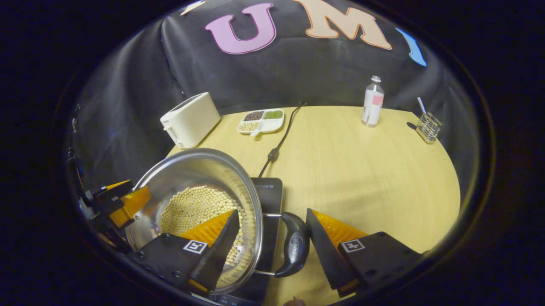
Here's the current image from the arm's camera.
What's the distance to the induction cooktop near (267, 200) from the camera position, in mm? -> 213 mm
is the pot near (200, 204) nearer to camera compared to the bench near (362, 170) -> yes
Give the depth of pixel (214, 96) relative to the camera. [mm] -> 573 mm
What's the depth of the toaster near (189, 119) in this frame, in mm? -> 380 mm
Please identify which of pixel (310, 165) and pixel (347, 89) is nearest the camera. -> pixel (310, 165)
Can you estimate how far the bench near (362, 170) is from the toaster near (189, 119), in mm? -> 529 mm
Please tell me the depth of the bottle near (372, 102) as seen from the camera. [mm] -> 304 mm
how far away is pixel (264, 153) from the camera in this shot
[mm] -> 370 mm
